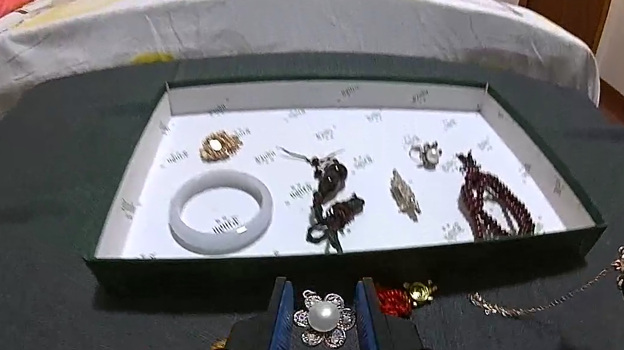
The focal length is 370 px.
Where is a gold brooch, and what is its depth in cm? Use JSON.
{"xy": [218, 146], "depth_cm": 28.0}
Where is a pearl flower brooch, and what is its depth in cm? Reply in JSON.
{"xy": [325, 319], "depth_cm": 11.7}
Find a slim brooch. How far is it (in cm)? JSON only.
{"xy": [404, 192], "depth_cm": 25.4}
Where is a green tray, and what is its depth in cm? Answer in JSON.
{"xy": [342, 271], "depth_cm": 18.3}
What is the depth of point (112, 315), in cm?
17.3
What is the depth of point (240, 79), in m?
0.320
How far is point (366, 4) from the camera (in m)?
0.501
